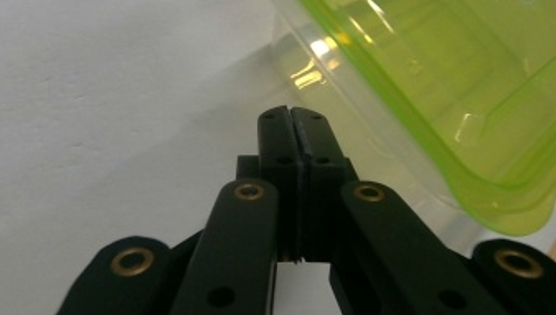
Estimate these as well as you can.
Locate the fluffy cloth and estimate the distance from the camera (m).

The camera can't see the fluffy cloth from here.

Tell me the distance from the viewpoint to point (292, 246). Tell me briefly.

I'd say 0.084 m.

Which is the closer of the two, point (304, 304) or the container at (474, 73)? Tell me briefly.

Point (304, 304) is closer to the camera.

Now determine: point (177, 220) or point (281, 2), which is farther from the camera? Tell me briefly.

Point (281, 2), it's more distant.

